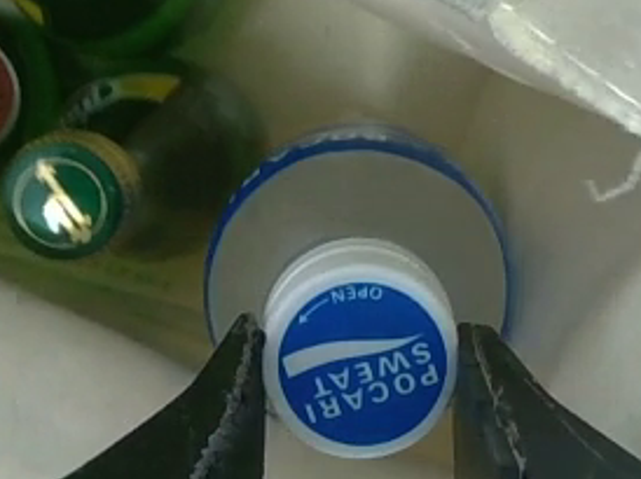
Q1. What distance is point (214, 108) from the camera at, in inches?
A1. Looks like 11.4 in.

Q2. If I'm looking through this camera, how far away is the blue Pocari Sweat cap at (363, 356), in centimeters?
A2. Roughly 13.1 cm.

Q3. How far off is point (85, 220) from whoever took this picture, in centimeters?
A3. Roughly 19.7 cm from the viewpoint.

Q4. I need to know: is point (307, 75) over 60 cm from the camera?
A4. Nope

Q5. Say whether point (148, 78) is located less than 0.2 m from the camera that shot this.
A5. Nope

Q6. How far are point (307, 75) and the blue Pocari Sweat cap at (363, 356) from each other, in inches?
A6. Around 9.7 in.

